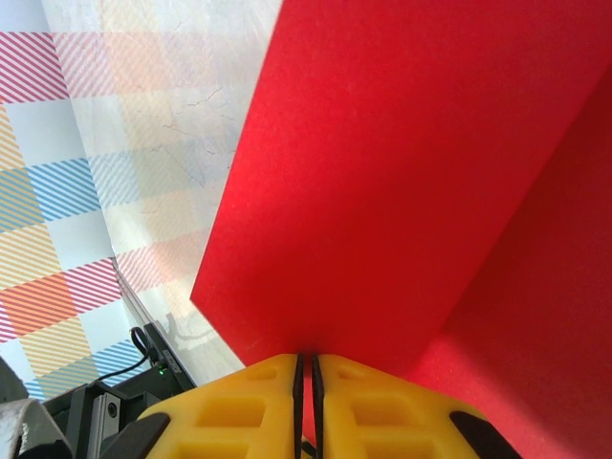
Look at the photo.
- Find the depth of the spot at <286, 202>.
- roughly 8.5 cm
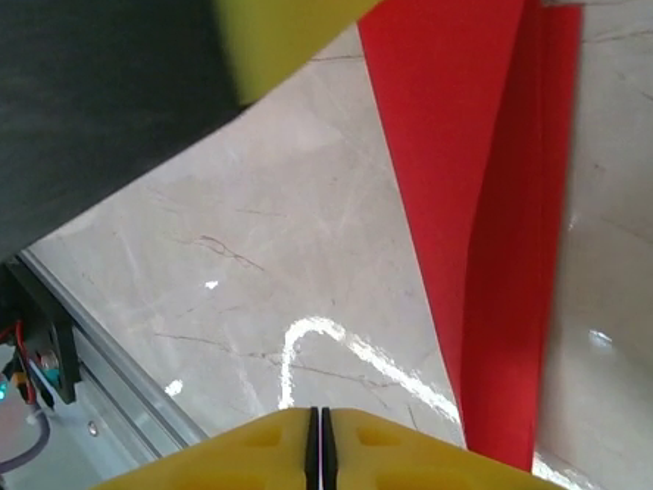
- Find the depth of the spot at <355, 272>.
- roughly 14.1 cm
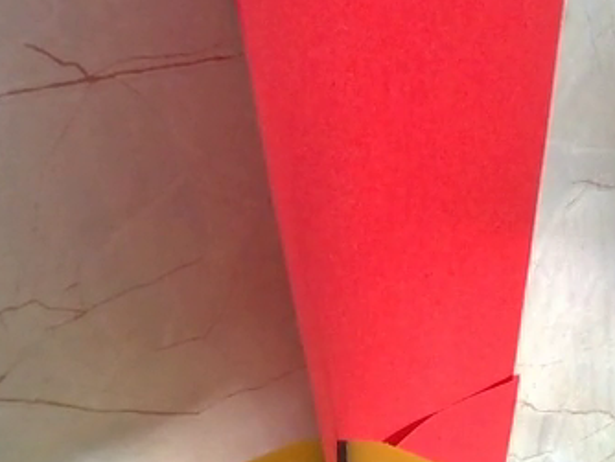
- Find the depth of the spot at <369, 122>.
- roughly 10.9 cm
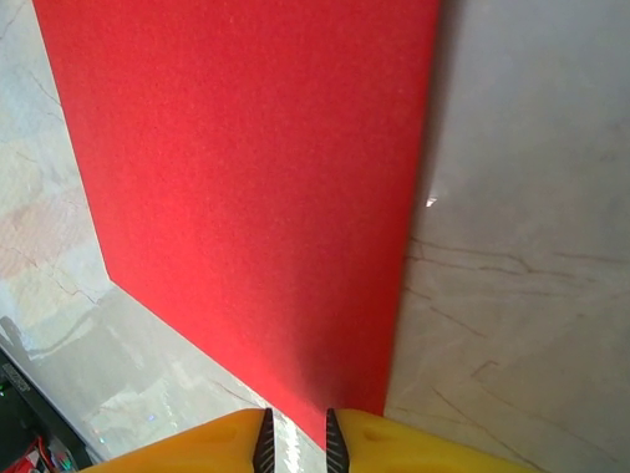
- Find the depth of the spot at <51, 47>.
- roughly 10.5 cm
